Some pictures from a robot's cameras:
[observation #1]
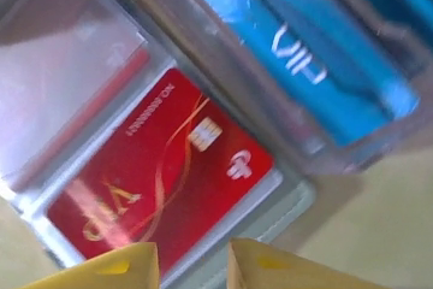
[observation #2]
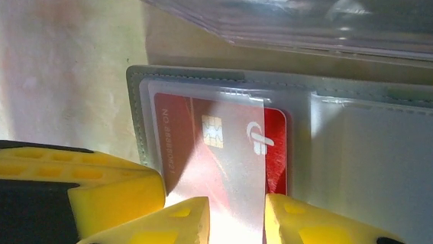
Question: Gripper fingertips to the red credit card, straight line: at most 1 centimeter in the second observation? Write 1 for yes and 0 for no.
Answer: 0

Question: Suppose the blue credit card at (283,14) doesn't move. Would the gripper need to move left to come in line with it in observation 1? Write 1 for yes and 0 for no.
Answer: 0

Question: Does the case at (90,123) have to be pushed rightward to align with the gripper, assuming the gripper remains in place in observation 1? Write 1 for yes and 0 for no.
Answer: 1

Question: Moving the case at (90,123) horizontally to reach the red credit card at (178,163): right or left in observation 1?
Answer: Right.

